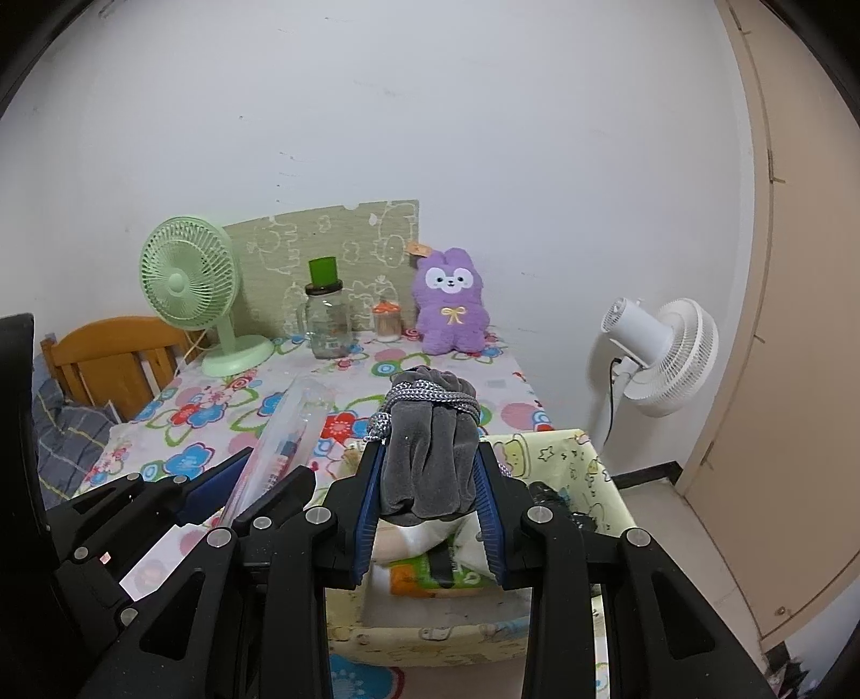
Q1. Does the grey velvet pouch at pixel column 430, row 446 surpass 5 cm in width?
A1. No.

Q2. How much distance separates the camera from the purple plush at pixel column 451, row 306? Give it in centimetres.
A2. 59.6 cm.

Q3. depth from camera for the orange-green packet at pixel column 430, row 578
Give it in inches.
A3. 8.2 in.

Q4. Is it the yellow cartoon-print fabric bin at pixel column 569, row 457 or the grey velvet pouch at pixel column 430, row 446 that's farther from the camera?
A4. The yellow cartoon-print fabric bin.

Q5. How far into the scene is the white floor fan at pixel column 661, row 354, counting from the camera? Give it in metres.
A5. 0.583 m.

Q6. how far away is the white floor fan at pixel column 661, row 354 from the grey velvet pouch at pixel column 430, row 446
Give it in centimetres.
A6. 69.3 cm.

